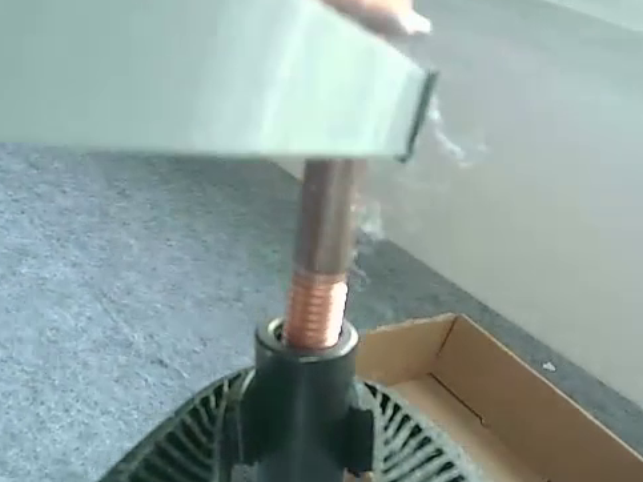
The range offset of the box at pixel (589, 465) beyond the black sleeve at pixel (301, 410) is twenty-two centimetres.
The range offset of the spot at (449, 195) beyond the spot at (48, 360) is twenty-two centimetres.
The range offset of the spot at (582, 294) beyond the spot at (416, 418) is thirty-six centimetres.
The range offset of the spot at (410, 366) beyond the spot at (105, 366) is five centimetres.
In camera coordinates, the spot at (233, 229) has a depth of fifty-one centimetres.
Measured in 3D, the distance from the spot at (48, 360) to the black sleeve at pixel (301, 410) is twenty-six centimetres.
